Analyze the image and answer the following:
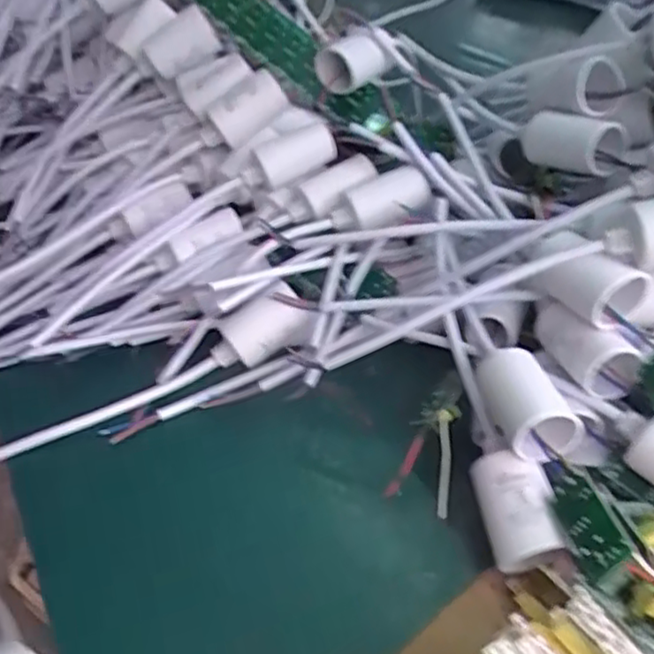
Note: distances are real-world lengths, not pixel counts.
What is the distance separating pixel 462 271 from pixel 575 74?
109mm

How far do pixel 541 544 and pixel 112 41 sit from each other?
0.432 meters

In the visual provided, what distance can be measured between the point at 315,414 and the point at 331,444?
0.023 meters

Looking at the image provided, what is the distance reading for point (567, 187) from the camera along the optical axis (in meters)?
0.352

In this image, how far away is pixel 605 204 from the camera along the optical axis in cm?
30.2

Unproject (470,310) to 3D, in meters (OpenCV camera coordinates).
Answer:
(0.069, -0.008, 0.336)

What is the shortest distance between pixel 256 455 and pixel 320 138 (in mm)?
179

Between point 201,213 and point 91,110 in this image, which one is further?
point 91,110

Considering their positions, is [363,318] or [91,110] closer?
[363,318]

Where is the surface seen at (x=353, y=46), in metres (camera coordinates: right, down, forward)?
(0.015, -0.158, 0.393)

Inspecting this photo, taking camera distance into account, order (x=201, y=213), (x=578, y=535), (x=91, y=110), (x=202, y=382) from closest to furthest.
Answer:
(x=578, y=535), (x=202, y=382), (x=201, y=213), (x=91, y=110)

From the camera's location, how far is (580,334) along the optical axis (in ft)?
0.963

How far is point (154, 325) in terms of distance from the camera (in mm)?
416

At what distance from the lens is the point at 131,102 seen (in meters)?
0.488

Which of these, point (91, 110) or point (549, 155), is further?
point (91, 110)

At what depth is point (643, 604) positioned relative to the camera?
0.237m

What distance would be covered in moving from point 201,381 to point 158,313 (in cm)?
6.5

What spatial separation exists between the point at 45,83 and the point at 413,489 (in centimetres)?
45.4

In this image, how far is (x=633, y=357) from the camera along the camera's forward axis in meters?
0.290

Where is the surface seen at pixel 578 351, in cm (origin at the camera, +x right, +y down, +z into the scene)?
(10.6, 1.0, 29.4)

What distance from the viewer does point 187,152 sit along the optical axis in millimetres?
424

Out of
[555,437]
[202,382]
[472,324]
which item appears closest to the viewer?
[555,437]

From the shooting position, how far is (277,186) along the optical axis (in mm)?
408
